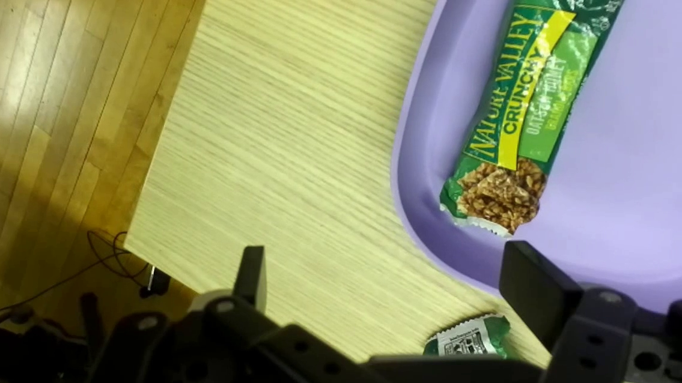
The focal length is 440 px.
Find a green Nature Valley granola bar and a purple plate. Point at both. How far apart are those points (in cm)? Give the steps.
Green Nature Valley granola bar: pixel (554, 30), depth: about 17.7 cm
Purple plate: pixel (605, 227), depth: about 22.1 cm
Offset across the image: about 9.6 cm
Depth offset = 22.1 - 17.7 = 4.4 cm
Total distance = sqrt(offset across the image^2 + depth offset^2) = sqrt(9.6^2 + 4.4^2) = 10.6 cm
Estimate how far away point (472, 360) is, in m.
0.094
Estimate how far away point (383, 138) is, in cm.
24.0
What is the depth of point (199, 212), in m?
0.286
